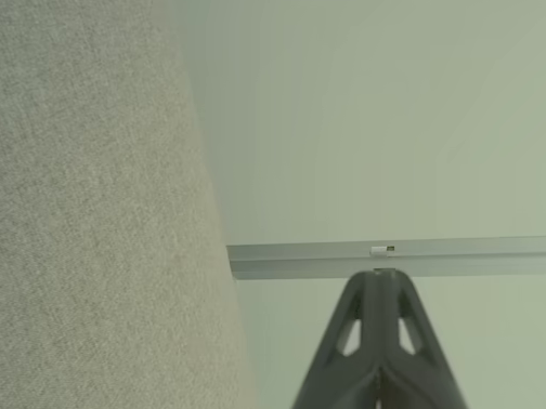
| 3D distance between point (242, 287) and point (50, 387) (inches) | 25.0 |
| point (493, 304) depth estimate (inches) | 30.1 |
| range to point (275, 232) (inches) | 30.8 |
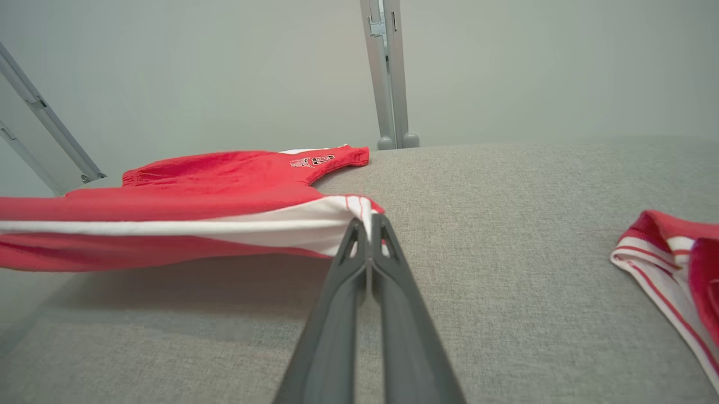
| 3D distance between point (76, 140) and point (632, 290) (inches) | 49.1 |
| point (251, 375) depth estimate (inches) | 6.2 |
| range to point (214, 174) (inches) | 12.6 |
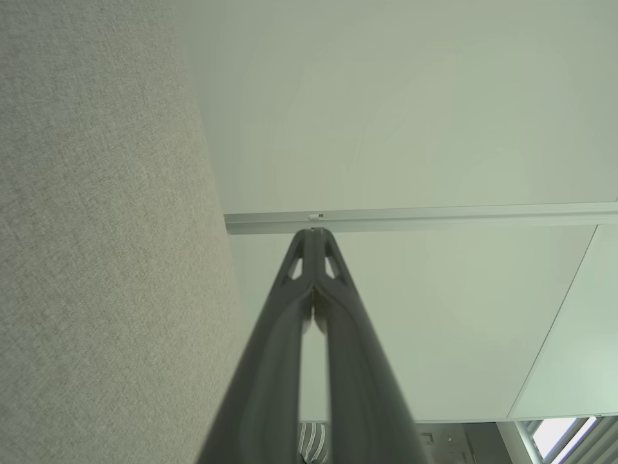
| 3D distance between point (513, 165) and point (575, 252) (inches) | 12.5 |
| point (564, 156) depth estimate (inches) | 26.6 |
| range to point (575, 252) (inches) | 31.4 |
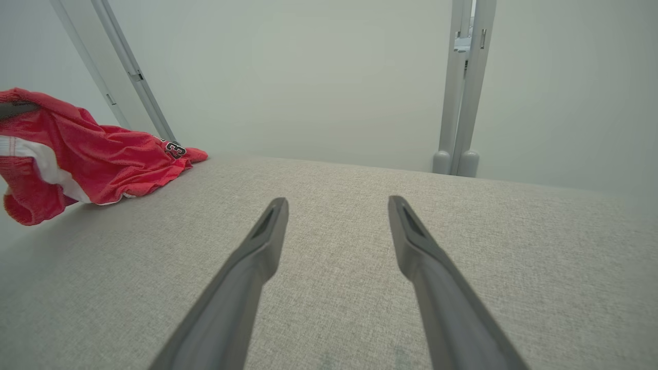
| 3D distance between point (271, 244) and point (142, 246) (inches) | 10.8 |
| point (563, 28) depth estimate (inches) | 16.3 |
| range to point (222, 72) (inches) | 28.1 |
